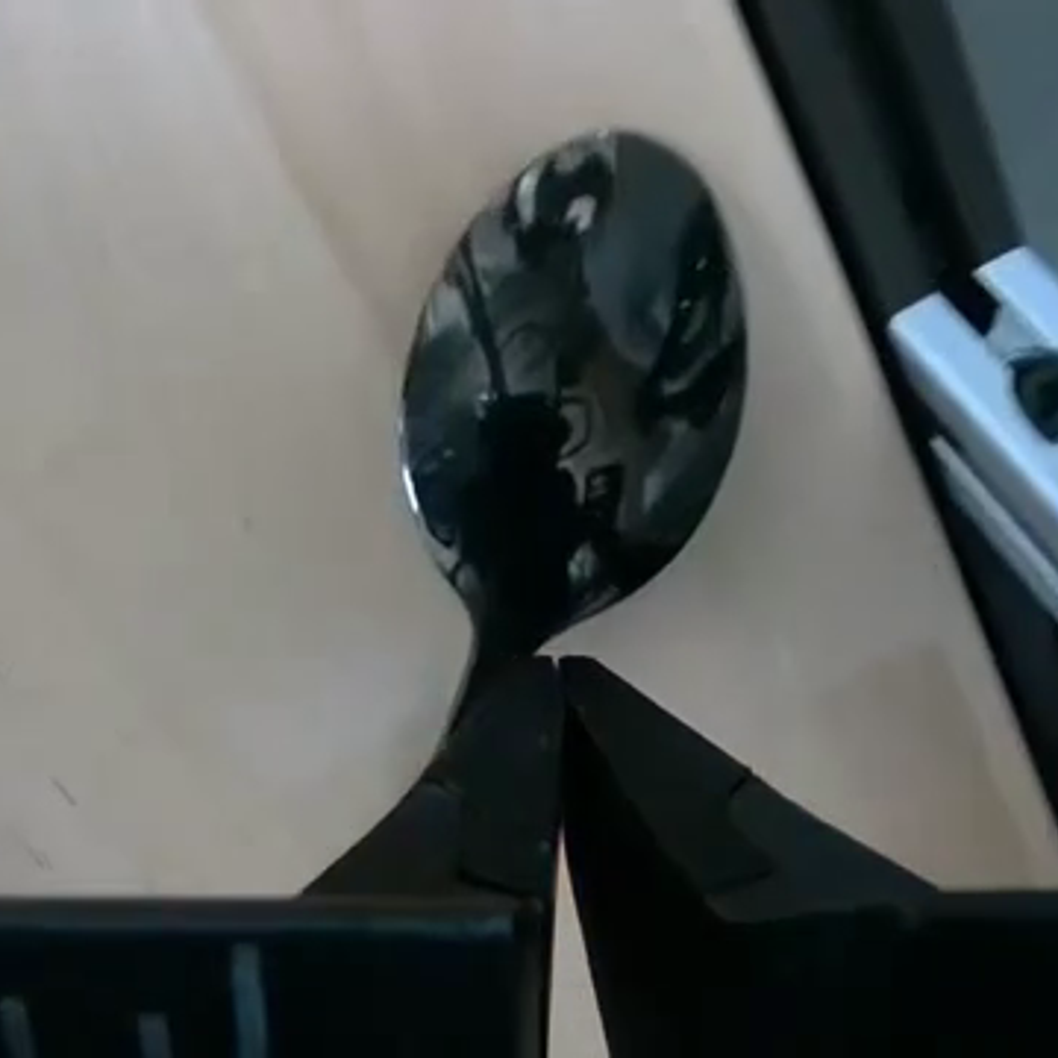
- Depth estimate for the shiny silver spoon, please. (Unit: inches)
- Around 4.4 inches
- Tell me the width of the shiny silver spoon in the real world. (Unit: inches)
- Around 1.7 inches
